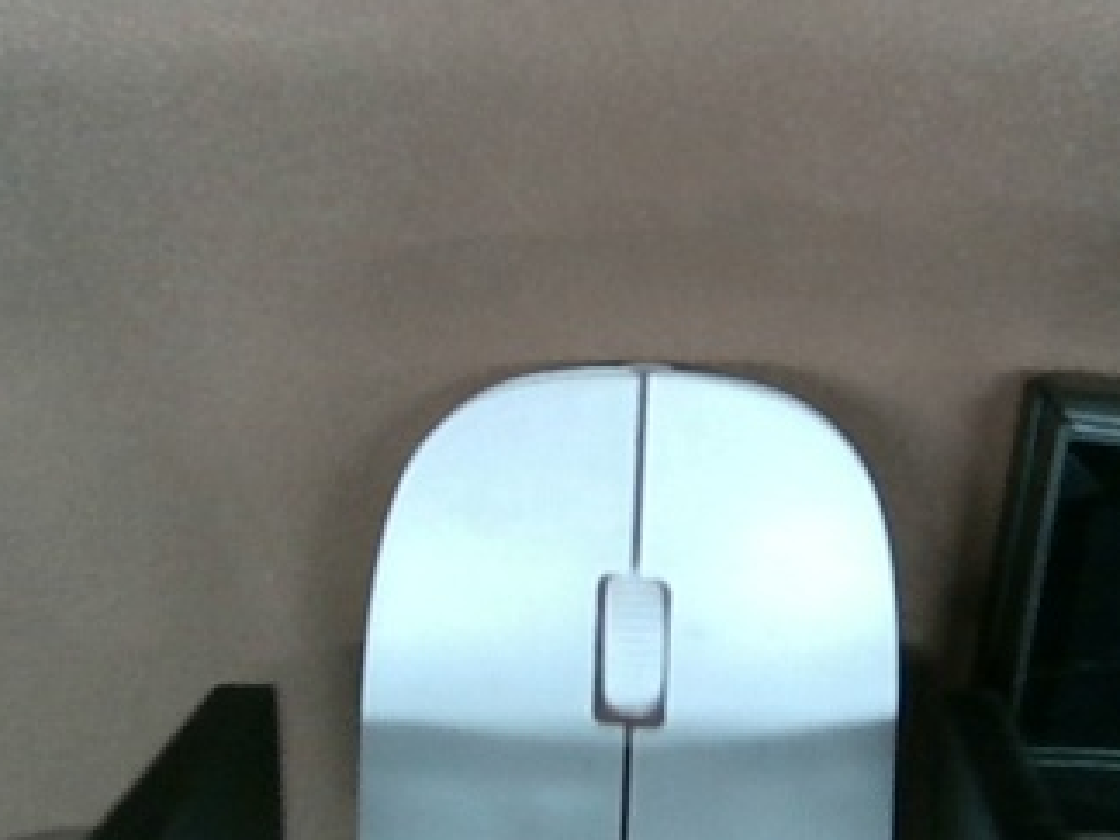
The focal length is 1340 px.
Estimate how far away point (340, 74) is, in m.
0.145
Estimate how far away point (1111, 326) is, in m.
0.149
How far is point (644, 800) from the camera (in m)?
0.138
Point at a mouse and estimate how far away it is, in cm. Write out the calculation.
Pixel: (630, 668)
Edges: (361, 729), (893, 729)
Size in the image = 893 − 361 = 532 px
Actual size ≈ 5.5 cm
Distance from the camera = focal length × actual size ÷ size in the image = 1340 × 5.5 ÷ 532 = 13.9 cm
